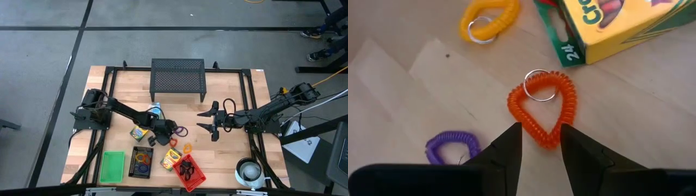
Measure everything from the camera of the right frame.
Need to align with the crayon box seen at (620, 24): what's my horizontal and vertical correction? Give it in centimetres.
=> right 4.2, up 6.1
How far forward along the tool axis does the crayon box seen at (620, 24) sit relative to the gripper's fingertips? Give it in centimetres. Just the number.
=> 0.6
